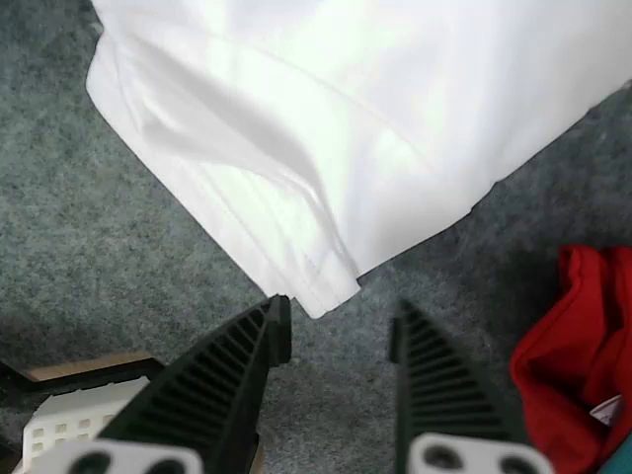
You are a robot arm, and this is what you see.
[request] Camera-to-pixel x=25, y=440 range?
[reply] about 7.5 inches
[request] Give me the range from the camera to pixel x=551, y=364.
[reply] about 6.7 inches
[request] Measure how far pixel x=36, y=342 and pixel x=570, y=399 are from each other.
[reply] about 8.9 inches
[request] Let me know the depth of pixel x=372, y=229.
[reply] about 7.1 inches
[request] Identify whichever of pixel x=369, y=57 and pixel x=36, y=342 lies farther from the camera.
[reply] pixel x=36, y=342
